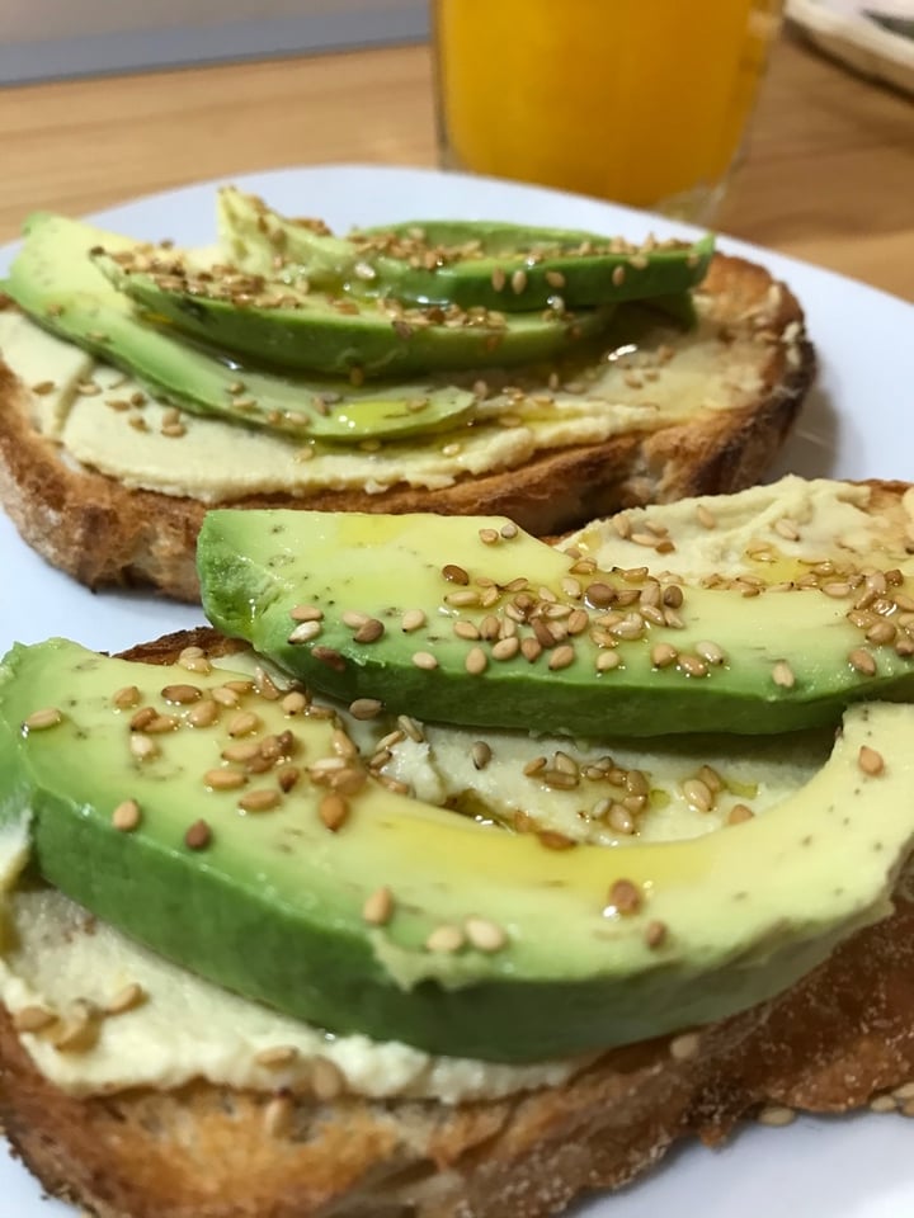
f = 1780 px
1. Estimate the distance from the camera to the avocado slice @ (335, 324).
26.9 cm.
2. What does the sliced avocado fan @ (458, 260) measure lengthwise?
7.8 cm.
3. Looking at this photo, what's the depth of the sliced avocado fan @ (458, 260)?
28.9 cm.
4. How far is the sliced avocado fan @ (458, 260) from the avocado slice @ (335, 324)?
3.0 cm.
